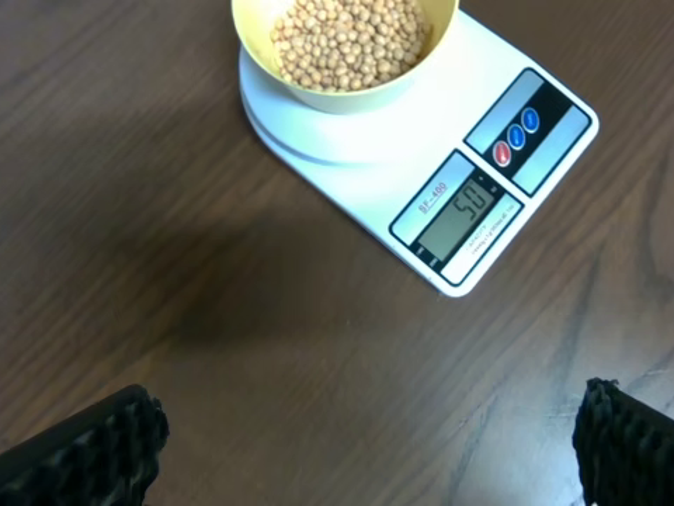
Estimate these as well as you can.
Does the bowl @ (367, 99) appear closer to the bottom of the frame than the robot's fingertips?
No.
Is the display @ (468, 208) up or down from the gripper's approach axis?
To aim directly at the display @ (468, 208), the end effector must shift, in its own frame, down.
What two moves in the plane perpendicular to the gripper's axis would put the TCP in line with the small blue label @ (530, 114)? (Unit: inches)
Move the gripper 3.9 inches right and 1.0 inches up.
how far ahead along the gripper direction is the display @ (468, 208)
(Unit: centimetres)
I'd say 19.0 centimetres.
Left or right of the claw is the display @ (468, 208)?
Should be right.
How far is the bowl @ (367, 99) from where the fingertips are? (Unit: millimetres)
About 181 millimetres straight-line.
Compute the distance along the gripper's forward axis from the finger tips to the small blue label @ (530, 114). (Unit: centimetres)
22.5 centimetres along the approach axis.
